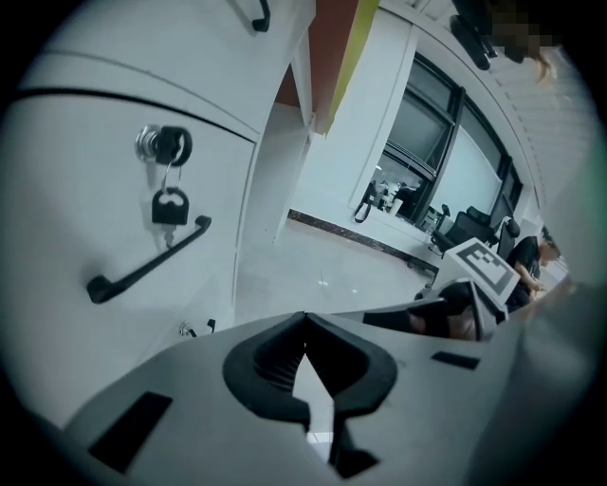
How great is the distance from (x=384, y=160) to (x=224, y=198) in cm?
179.2

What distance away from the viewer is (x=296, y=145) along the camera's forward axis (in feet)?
1.90

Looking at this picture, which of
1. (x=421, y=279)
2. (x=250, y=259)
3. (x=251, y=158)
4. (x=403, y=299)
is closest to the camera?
(x=251, y=158)

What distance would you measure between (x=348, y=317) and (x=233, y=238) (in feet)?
0.67

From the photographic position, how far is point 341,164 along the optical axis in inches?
43.66

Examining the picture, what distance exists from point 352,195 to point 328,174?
0.925 feet

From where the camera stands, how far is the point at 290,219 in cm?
132.4

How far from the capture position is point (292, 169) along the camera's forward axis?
2.057ft

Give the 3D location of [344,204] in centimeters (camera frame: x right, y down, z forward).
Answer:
(38.4, -36.0, 125.5)

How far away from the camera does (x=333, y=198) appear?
1239mm

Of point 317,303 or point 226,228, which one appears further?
point 317,303

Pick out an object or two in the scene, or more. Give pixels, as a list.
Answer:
- handle (147,267)
- keyed lock (163,145)

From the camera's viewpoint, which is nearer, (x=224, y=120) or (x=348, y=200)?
(x=224, y=120)

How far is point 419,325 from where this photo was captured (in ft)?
0.25

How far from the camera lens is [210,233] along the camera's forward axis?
14.9 cm

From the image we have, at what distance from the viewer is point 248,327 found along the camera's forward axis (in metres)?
0.08

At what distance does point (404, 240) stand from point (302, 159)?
4.340 ft

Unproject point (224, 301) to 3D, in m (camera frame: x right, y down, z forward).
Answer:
(-0.157, 0.116, 0.257)
